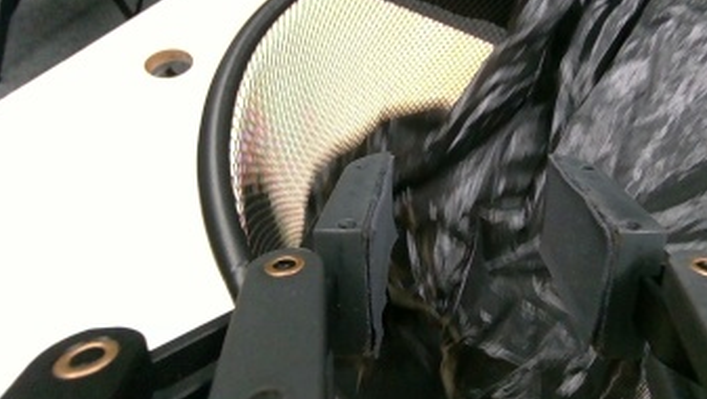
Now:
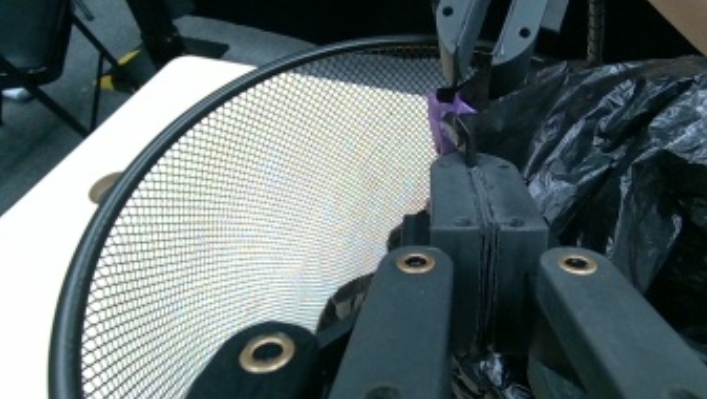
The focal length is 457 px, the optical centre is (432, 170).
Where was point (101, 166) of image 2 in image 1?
[160, 39]
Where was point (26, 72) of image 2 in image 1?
out of view
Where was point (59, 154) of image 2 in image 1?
[97, 32]
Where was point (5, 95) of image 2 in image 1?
out of view
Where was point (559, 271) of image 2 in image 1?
on the gripper
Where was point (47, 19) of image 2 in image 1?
out of view
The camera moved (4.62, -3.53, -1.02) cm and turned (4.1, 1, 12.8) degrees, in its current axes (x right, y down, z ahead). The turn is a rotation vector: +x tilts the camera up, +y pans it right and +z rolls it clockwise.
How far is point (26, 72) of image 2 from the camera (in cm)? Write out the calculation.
Match in image 1: out of view, so can't triangulate
Depth by eye ~ 103.3 cm
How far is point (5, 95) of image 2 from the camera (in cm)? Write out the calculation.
Match in image 1: out of view, so can't triangulate
Depth by eye ~ 156.7 cm
